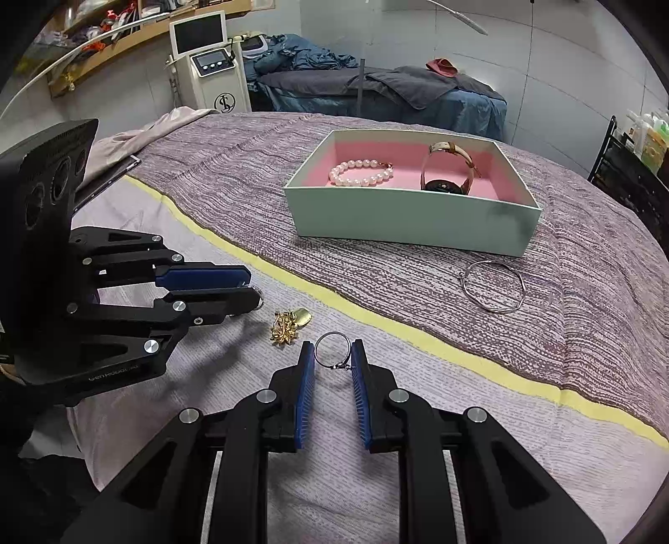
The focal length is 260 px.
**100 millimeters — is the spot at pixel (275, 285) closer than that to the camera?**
No

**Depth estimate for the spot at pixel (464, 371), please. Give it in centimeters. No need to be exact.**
12 centimeters

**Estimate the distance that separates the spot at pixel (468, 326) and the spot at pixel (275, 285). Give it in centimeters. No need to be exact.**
14 centimeters

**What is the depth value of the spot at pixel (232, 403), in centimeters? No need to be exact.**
13 centimeters

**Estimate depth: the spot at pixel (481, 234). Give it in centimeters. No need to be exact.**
17 centimeters

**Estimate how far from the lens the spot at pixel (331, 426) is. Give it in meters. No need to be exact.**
0.11 meters

